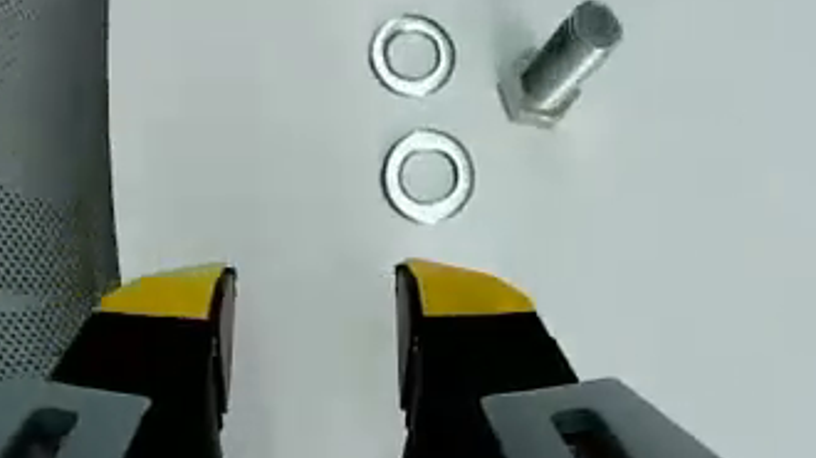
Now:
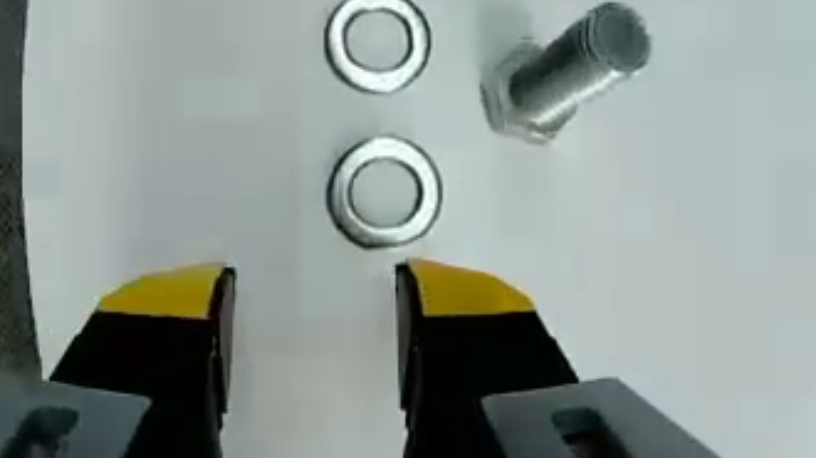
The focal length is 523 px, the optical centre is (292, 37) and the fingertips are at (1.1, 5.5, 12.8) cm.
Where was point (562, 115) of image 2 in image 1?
[564, 98]
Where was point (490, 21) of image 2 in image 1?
[503, 37]
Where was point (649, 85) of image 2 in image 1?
[643, 69]
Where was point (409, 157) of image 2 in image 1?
[444, 146]
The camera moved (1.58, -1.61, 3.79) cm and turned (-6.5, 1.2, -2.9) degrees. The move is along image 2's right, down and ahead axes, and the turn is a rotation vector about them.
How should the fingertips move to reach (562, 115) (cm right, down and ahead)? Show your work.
Match in image 1: (564, 98)
Lens distortion: significant, but it mostly cancels in the depth
Without the rotation = (564, 98) rotated by (6.5, -1.2, 2.9) degrees = (546, 51)
Shift in y = 51 − 115 = -64 px
Pixels from centre = 51 − 37 = 14 px
Depth = (focal length × move down − pixels from centre × move ahead) ÷ shift = (523 × (-1.61) − 14 × 3.79) ÷ (-64) = (-842.03 − 53.06) ÷ (-64) = -895.09 ÷ (-64) = 14.0 cm
Right of the camera ≈ 8.0 cm
Down from the camera ≈ 2.3 cm
From the fingertips = (right, down, depth) − fingertips = (8.0, 2.3, 14.0) − (1.1, 5.5, 12.8) = (6.9, -3.2, 1.2) cm
Would the fingertips close on that exact spot? no
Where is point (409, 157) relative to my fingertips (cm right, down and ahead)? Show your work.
Match in image 1: (444, 146)
Lens distortion: small
Without the rotation = (444, 146) rotated by (6.5, -1.2, 2.9) degrees = (426, 92)
Shift in y = 92 − 157 = -65 px
Pixels from centre = 92 − 37 = 55 px
Depth = (focal length × move down − pixels from centre × move ahead) ÷ shift = (523 × (-1.61) − 55 × 3.79) ÷ (-65) = (-842.03 − 208.45) ÷ (-65) = -1050.48 ÷ (-65) = 16.2 cm
Right of the camera ≈ 3.7 cm
Down from the camera ≈ 3.9 cm
From the fingertips = (right, down, depth) − fingertips = (3.7, 3.9, 16.2) − (1.1, 5.5, 12.8) = (2.6, -1.6, 3.4) cm
Would the fingertips close on that exact spot? no
